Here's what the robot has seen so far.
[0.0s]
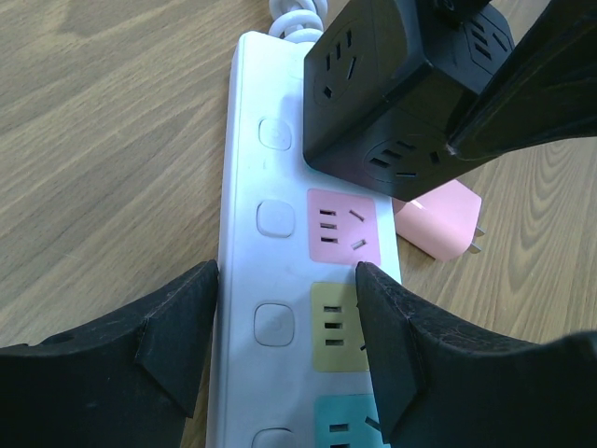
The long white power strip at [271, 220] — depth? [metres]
About 0.147 meters
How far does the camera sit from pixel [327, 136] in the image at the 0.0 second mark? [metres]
About 0.129 meters
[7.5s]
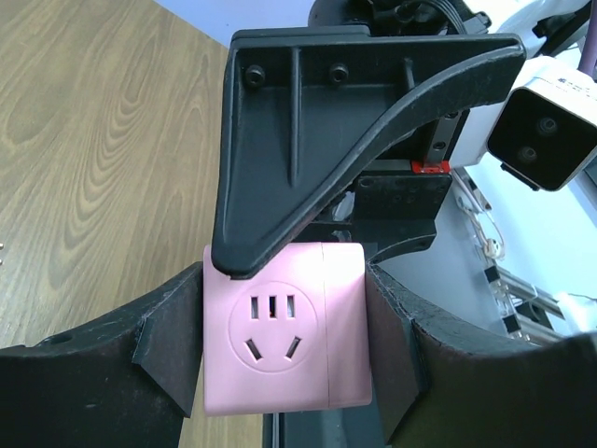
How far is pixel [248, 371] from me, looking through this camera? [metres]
About 0.125 meters
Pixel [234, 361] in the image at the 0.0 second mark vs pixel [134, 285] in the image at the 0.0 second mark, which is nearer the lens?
Pixel [234, 361] in the image at the 0.0 second mark
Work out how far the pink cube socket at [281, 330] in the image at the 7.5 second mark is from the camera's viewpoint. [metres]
About 0.128 meters
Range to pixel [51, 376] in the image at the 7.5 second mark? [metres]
About 0.053 meters
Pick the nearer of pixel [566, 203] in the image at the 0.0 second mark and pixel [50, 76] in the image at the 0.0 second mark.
Pixel [50, 76] in the image at the 0.0 second mark
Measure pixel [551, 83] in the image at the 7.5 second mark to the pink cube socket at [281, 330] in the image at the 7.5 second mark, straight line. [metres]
About 0.161 meters
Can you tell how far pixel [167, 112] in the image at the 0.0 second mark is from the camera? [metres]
About 0.181 meters
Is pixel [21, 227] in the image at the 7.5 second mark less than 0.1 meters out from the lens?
Nope
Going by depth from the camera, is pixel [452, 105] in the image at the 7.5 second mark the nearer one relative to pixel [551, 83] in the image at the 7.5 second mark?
Yep
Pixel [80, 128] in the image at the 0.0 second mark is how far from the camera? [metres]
About 0.163 meters
